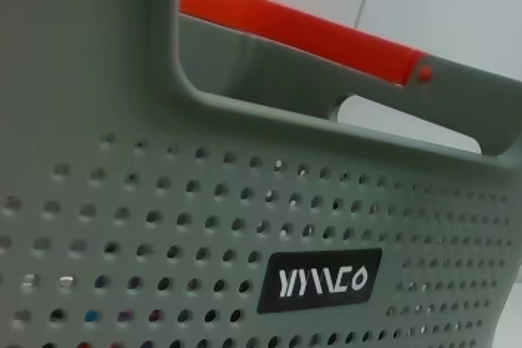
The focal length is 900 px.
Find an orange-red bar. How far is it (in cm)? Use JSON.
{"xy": [214, 3], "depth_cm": 53.7}
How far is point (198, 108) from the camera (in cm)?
24.7
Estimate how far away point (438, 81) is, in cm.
51.0
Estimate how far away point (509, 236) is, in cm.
40.8
